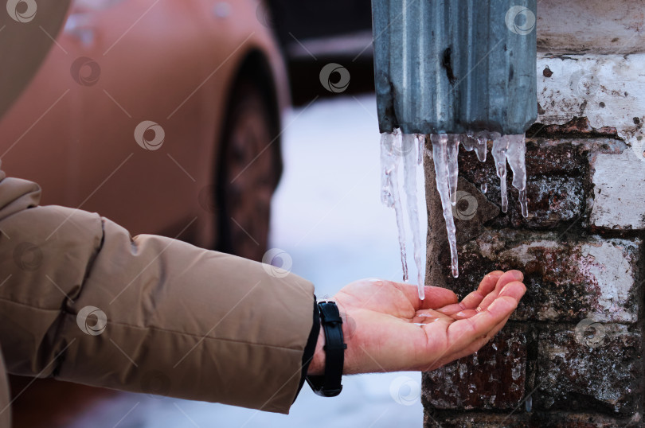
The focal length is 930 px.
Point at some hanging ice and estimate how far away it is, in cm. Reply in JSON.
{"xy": [409, 185], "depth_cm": 77.0}
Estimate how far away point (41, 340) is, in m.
0.73
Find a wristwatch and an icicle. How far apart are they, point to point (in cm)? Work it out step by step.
Wristwatch: at (330, 352), depth ~ 77.7 cm
Icicle: at (412, 204), depth ~ 77.3 cm
Difference in the image plane ~ 14.2 cm
Depth difference = 77.7 - 77.3 = 0.4 cm
Total distance = sqrt(difference in the image plane**2 + depth difference**2) = sqrt(14.2**2 + 0.4**2) = 14.2 cm
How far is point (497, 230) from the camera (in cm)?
84.9
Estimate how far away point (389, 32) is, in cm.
72.8
